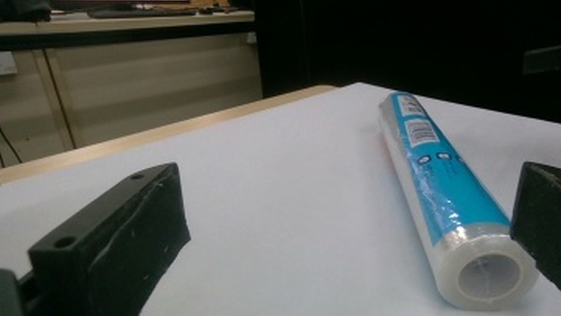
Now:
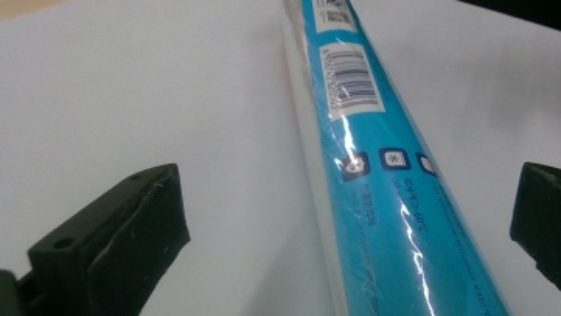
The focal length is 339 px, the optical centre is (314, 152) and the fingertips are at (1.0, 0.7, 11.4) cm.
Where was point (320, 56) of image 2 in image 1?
[405, 125]
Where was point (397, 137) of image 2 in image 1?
[445, 149]
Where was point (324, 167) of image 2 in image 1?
[410, 172]
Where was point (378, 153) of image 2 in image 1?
[435, 154]
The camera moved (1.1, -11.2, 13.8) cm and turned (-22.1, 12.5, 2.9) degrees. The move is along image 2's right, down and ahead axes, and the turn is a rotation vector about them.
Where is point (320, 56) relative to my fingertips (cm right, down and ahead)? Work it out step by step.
Same point in image 1: (405, 125)
Lens distortion: small
With the camera's turn undone = (405, 125) rotated by (22.1, -12.5, -2.9) degrees = (329, -18)
Parallax in y = -18 - 56 = -74 px
Pixels from centre = -18 - 152 = -170 px
Depth = (focal length * move down - pixels from centre * move ahead) / parallax = (339 * (-11.2) - (-170) * 13.8) / (-74) = (-3796.8 - (-2346)) / (-74) = -1450.8 / (-74) = 19.6 cm
Right of the camera = (x - centre x) * depth / focal length = (320 - 314) * 19.6 / 339 = 0.3 cm
Down from the camera = (y - centre y) * depth / focal length = (56 - 152) * 19.6 / 339 = -5.6 cm
From the fingertips = (right, down, depth) - fingertips = (0.3, -5.6, 19.6) - (1.0, 0.7, 11.4) = (-0.7, -6.3, 8.2) cm
Between the fingers? no
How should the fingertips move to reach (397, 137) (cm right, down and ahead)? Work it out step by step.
Same point in image 1: (445, 149)
Lens distortion: small
With the camera's turn undone = (445, 149) rotated by (22.1, -12.5, -2.9) degrees = (368, 10)
Parallax in y = 10 - 137 = -127 px
Pixels from centre = 10 - 152 = -142 px
Depth = (focal length * move down - pixels from centre * move ahead) / parallax = (339 * (-11.2) - (-142) * 13.8) / (-127) = (-3796.8 - (-1959.6)) / (-127) = -1837.2 / (-127) = 14.5 cm
Right of the camera = (x - centre x) * depth / focal length = (397 - 314) * 14.5 / 339 = 3.6 cm
Down from the camera = (y - centre y) * depth / focal length = (137 - 152) * 14.5 / 339 = -0.6 cm
From the fingertips = (right, down, depth) - fingertips = (3.6, -0.6, 14.5) - (1.0, 0.7, 11.4) = (2.6, -1.3, 3.1) cm
Between the fingers? no
